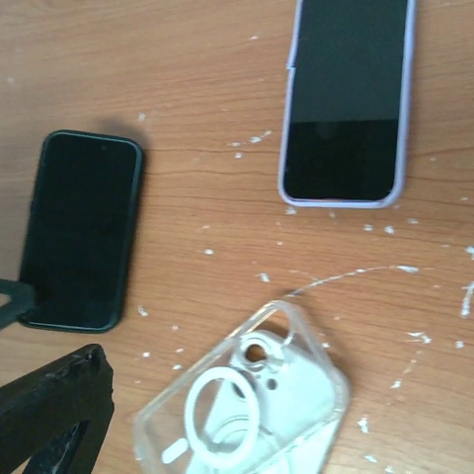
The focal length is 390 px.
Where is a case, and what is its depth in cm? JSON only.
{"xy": [260, 407], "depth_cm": 22.4}
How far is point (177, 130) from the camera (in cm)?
30.0
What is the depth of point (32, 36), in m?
0.402
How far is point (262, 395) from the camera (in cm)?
22.6
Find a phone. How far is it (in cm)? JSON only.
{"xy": [350, 64], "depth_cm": 23.5}
